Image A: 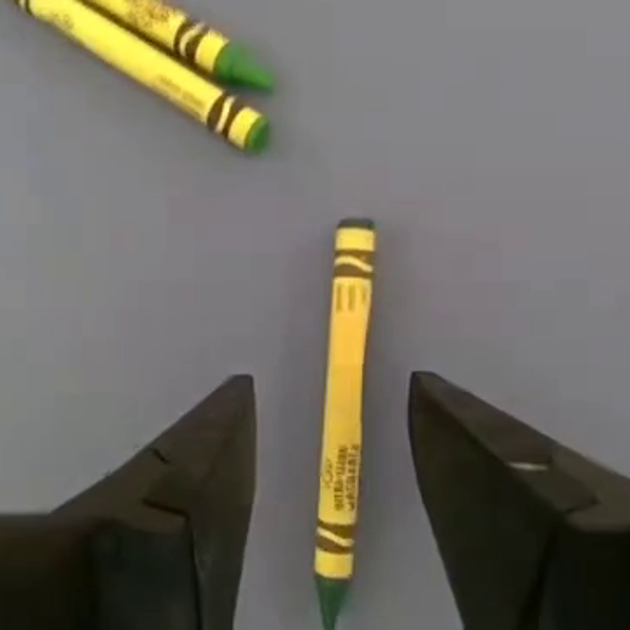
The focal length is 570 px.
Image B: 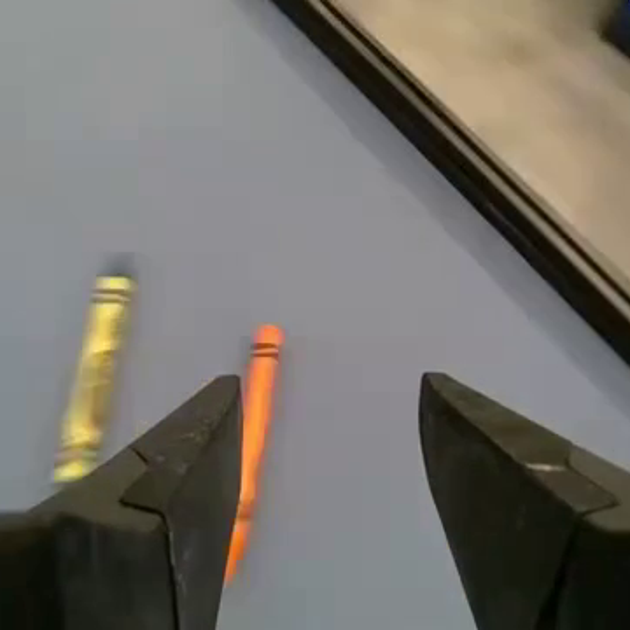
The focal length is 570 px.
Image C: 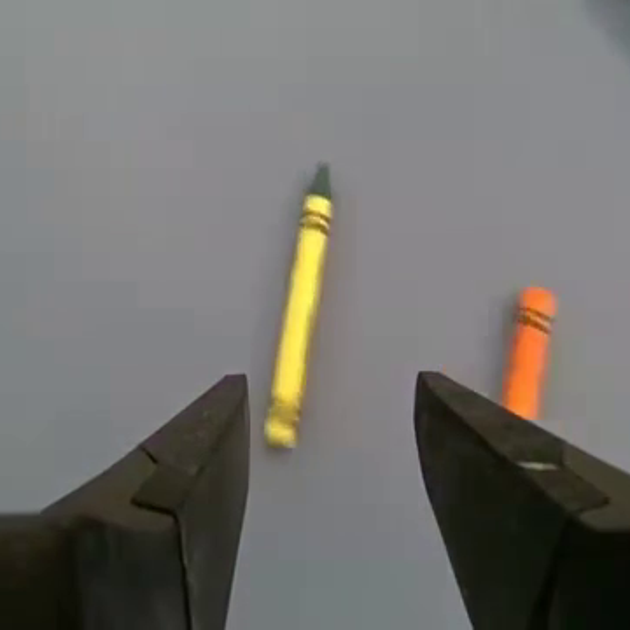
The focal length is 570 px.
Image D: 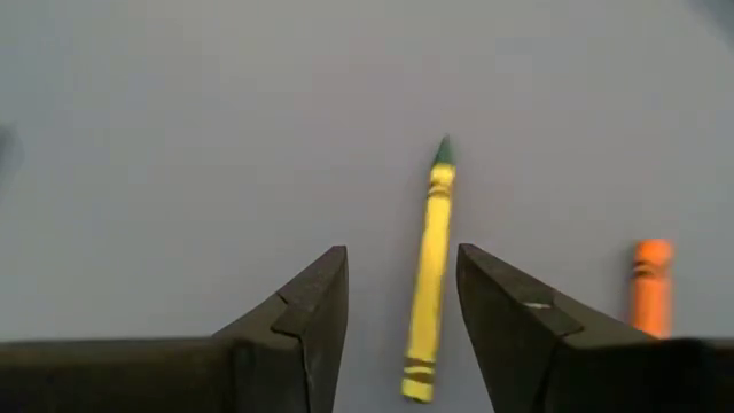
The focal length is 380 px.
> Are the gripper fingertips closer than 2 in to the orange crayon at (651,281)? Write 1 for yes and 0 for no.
0
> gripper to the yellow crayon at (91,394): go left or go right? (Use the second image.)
left
